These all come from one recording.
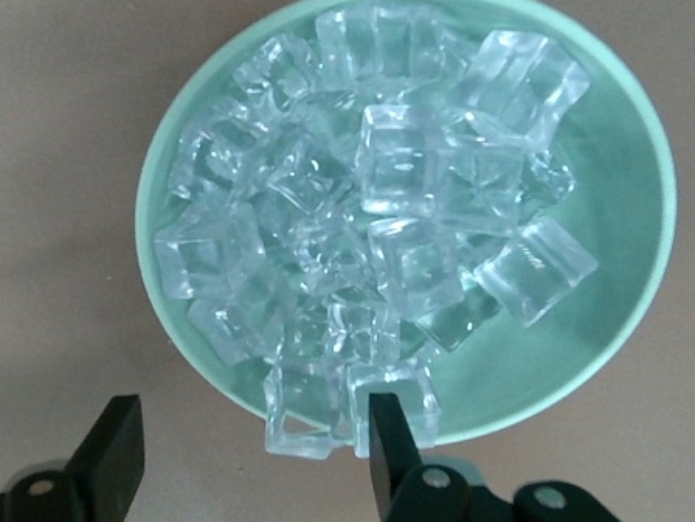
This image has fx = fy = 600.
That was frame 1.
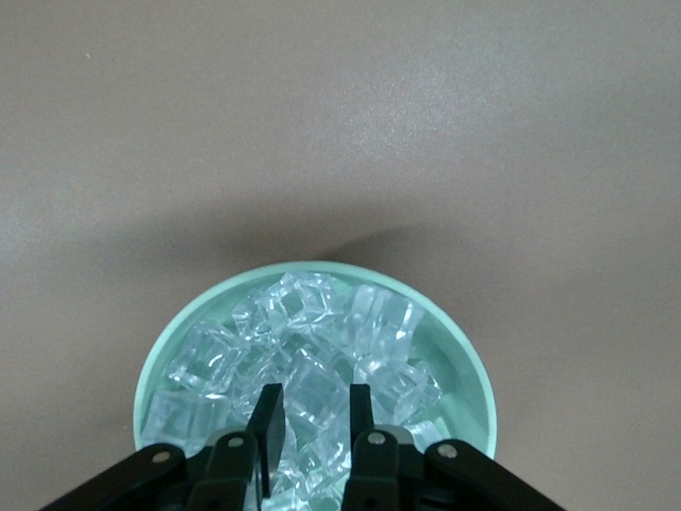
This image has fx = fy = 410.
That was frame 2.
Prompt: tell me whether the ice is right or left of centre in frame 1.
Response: right

